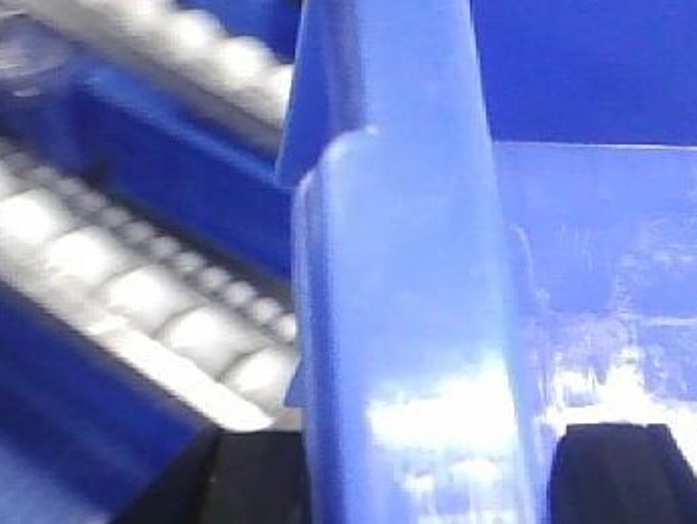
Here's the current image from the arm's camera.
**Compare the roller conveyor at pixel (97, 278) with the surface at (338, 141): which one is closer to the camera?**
The surface at (338, 141)

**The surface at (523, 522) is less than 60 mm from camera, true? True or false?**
False

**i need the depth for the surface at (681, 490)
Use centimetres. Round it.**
9 cm

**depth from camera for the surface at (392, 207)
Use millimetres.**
114 mm

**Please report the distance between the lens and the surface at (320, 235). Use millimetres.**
116 mm

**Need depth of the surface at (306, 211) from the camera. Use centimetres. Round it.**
12 cm

